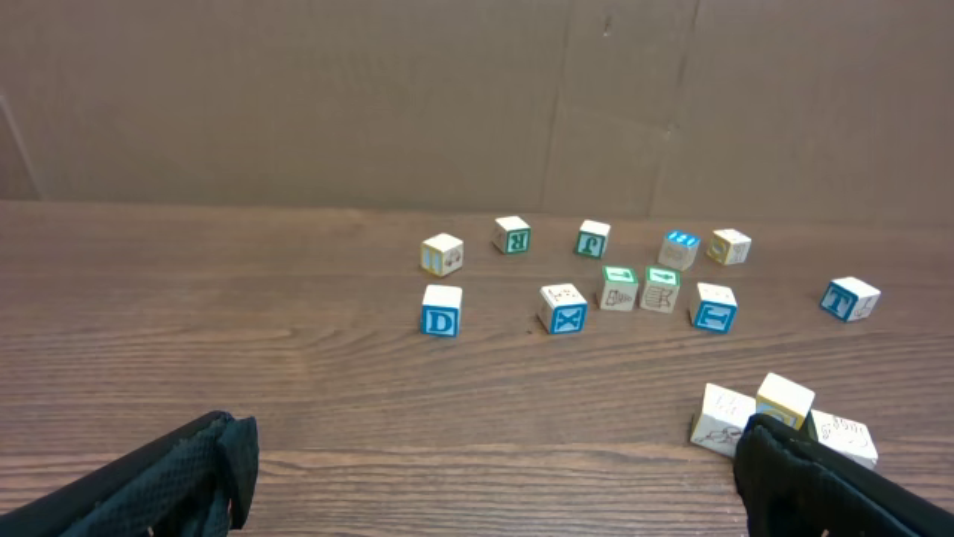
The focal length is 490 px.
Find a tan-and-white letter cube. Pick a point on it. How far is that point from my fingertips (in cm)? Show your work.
Where the fingertips would meet: at (473, 441), depth ≈ 9.5 cm
Tan-and-white letter cube: at (726, 409), depth ≈ 30.3 cm
Forward = object depth − fingertip depth = 30.3 − 9.5 = 20.8 cm
Right of the fingertips ≈ 15.7 cm
Down from the fingertips ≈ 5.4 cm
Total distance = √(forward² + right² + down²) = √(20.8² + 15.7² + 5.4²) = 26.6 cm
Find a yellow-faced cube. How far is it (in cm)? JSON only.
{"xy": [783, 397], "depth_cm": 31.4}
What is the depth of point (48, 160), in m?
0.583
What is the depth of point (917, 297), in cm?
50.1
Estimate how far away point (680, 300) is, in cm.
46.8
